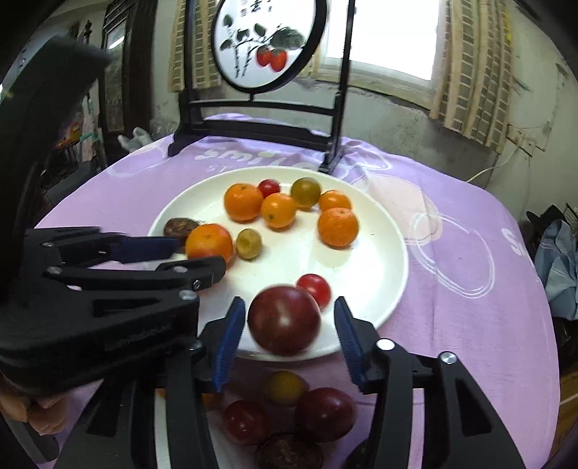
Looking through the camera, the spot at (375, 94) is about 72.4 cm away.
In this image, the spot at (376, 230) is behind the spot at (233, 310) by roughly 13.6 cm.
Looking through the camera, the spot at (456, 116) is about 48.3 cm away.
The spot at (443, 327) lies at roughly 16.4 cm from the camera.
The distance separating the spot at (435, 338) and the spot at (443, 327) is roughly 1.5 cm.
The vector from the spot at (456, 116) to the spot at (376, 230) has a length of 65.7 cm.
